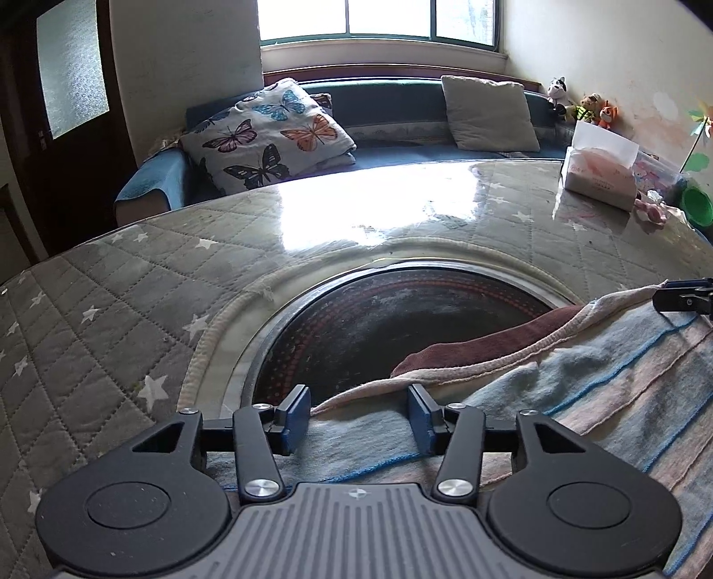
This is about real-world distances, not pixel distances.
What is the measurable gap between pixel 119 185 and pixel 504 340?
2.100 meters

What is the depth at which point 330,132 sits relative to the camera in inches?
50.26

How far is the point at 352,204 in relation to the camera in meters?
0.353

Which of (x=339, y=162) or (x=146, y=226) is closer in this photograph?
(x=146, y=226)

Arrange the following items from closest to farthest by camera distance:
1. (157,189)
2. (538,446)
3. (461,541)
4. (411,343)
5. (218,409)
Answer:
(461,541) → (538,446) → (218,409) → (411,343) → (157,189)

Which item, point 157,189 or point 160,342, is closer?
point 160,342

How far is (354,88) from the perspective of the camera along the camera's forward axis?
1.436 m

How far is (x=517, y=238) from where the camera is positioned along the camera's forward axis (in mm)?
299

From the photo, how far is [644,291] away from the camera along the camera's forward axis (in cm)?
20.7

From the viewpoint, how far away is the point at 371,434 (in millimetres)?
150

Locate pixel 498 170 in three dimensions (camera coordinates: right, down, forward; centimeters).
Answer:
(21.2, -21.6, 44.3)

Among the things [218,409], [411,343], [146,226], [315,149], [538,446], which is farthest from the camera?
[315,149]

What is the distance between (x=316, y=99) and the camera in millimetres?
1375

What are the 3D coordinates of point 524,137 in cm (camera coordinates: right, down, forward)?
(99.7, -105.4, 162.9)

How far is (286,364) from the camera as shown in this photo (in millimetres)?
203

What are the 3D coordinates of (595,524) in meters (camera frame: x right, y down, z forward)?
(0.044, 0.040, 0.041)

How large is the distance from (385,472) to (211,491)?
0.096m

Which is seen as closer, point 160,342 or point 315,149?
point 160,342

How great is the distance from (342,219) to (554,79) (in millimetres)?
2565

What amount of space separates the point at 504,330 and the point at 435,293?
6.0 cm

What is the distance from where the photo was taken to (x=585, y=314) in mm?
206

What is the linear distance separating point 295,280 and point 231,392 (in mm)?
108

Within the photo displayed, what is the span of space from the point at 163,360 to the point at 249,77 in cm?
175.8
